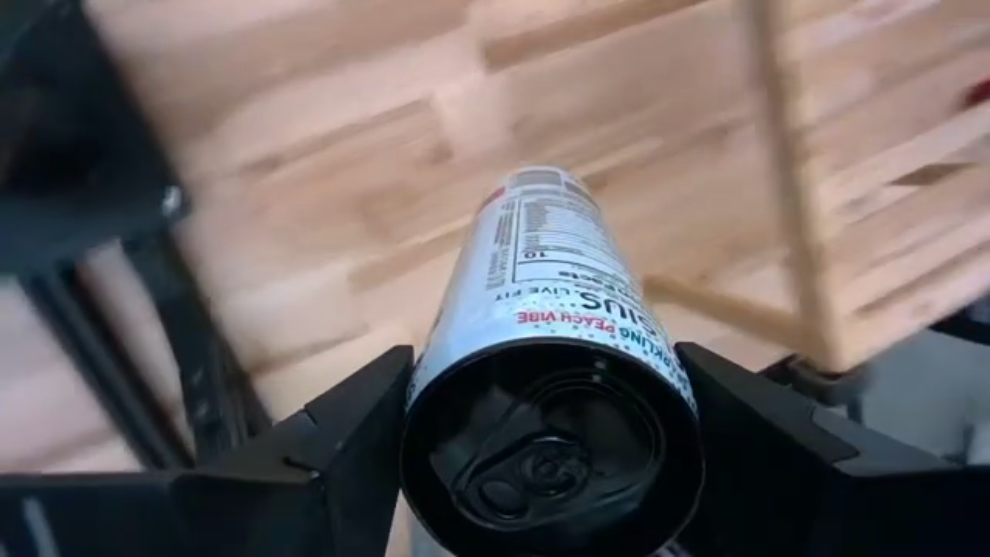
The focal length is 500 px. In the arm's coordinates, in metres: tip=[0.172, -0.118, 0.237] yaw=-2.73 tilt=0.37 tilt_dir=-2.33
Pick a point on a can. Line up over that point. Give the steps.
Can: pixel (551, 466)
Where the gripper would land: (544, 369)
Gap right in the picture ≈ -0.010 m
Gap up in the picture ≈ -0.006 m
Picture right, in the arm's axes = (cos(yaw), sin(yaw)) = (cos(-2.73), sin(-2.73)) = (-0.916, -0.400)
Picture up, in the arm's axes = (-sin(yaw), cos(yaw)) = (0.400, -0.916)
Move = gap right × picture right + gap up × picture up = -0.010 × (-0.916, -0.400) + (-0.006) × (0.400, -0.916) = (0.007, 0.009) m
Goal = tip + move = (0.172, -0.118) + (0.007, 0.009) = (0.179, -0.109) m
Length of the move = √(0.007² + 0.009²) = 0.011 m
Already lined up (within 0.02 m)? 0.011 < 0.02, so yes
